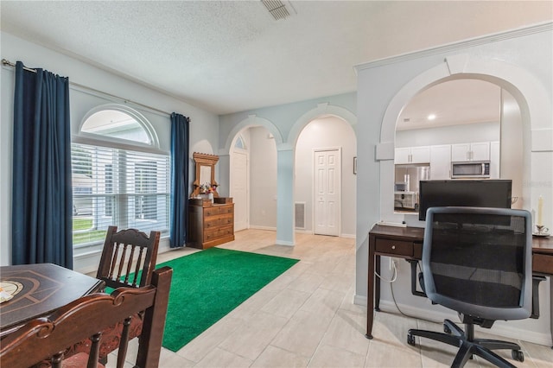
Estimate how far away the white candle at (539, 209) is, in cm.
186.9
